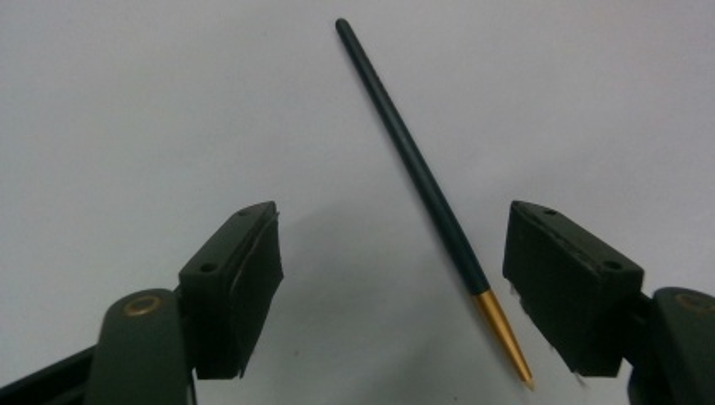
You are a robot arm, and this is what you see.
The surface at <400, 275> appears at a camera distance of 0.134m.
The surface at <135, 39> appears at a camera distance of 0.130m.
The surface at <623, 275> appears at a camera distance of 0.066m.
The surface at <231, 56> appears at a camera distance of 0.132m.
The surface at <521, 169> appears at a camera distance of 0.139m.
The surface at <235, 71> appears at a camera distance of 0.132m.
